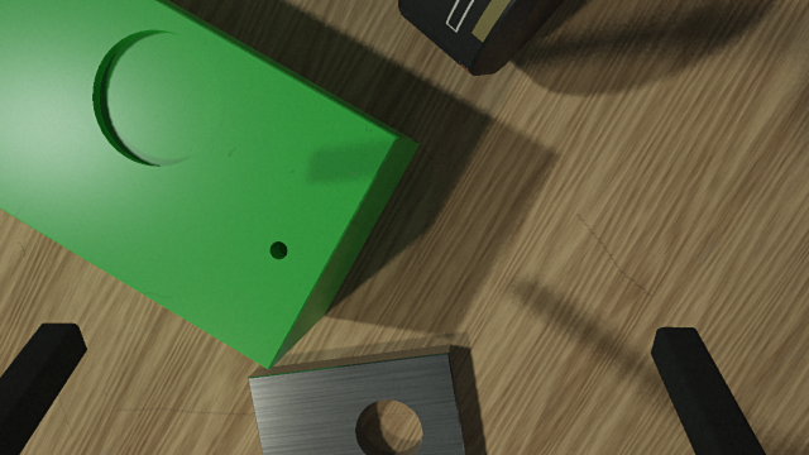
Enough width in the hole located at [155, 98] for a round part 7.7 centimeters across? no
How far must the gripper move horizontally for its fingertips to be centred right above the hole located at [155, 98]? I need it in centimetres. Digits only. 8.3
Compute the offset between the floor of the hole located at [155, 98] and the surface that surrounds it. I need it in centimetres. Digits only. 0.3
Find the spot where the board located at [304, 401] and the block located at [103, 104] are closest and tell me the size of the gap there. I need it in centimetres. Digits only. 1.7
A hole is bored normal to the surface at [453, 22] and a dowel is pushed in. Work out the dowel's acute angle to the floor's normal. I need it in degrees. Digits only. 63
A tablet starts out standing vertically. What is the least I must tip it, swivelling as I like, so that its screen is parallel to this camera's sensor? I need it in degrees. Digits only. 81
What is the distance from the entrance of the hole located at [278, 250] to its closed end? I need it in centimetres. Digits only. 0.8
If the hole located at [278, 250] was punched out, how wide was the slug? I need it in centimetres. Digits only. 0.5
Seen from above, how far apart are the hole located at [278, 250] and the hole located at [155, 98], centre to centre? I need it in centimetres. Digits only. 5.3
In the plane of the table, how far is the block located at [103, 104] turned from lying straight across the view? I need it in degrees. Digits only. 30
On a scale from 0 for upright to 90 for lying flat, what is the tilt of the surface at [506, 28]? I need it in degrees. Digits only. 28
